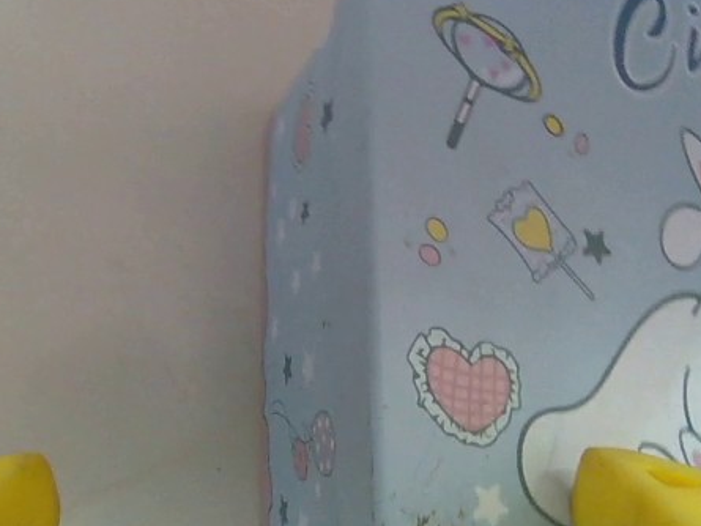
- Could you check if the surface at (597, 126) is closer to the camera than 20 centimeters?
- Yes.
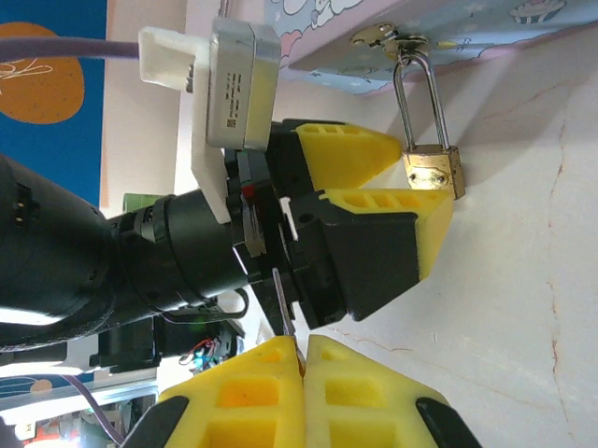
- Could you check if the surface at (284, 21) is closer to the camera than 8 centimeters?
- No.
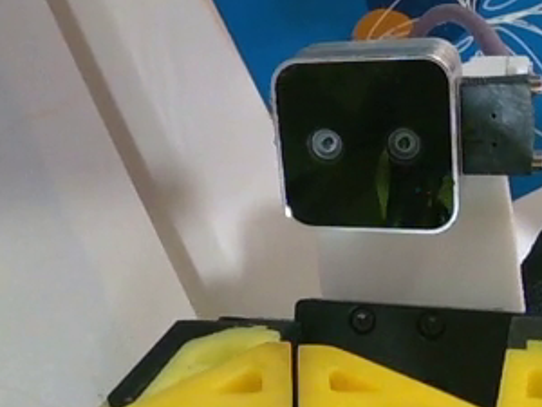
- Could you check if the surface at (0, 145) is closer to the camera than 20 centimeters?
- No.
